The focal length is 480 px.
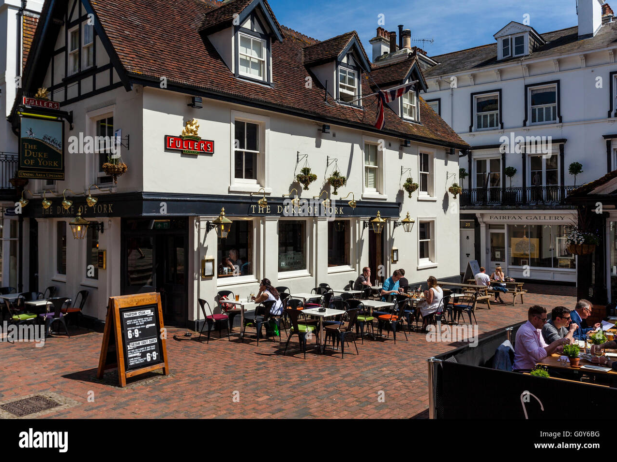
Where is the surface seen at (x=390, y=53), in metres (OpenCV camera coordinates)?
(4.75, -10.31, 28.10)

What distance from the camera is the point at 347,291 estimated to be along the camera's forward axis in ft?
51.4

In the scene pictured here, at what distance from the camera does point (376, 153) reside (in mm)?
18449

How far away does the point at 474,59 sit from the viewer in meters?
27.7

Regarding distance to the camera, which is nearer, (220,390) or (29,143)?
(220,390)

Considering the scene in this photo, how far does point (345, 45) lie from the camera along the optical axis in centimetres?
1692

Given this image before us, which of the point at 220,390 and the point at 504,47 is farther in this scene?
the point at 504,47

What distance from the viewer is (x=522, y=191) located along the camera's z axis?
81.9 feet

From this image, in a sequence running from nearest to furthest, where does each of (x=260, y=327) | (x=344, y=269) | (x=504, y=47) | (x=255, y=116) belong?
1. (x=260, y=327)
2. (x=255, y=116)
3. (x=344, y=269)
4. (x=504, y=47)

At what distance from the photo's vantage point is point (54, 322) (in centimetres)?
1281

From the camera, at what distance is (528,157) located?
2501 cm

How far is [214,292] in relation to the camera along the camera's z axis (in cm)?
1293

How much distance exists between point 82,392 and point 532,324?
24.2 ft

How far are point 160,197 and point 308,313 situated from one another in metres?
4.55

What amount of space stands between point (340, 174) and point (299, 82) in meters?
3.42

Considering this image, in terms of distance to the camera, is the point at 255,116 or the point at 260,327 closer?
the point at 260,327

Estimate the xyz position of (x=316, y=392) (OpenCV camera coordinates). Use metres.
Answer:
(0.13, 2.72, 8.14)

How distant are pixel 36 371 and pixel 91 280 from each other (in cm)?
477

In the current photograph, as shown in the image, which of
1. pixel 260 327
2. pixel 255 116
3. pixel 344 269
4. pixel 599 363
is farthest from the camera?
pixel 344 269

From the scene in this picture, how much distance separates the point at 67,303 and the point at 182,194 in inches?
182

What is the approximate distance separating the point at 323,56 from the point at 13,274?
1346 centimetres

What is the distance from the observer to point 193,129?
1229 centimetres

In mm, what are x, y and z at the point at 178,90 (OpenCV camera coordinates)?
(-3219, -3490, 12013)
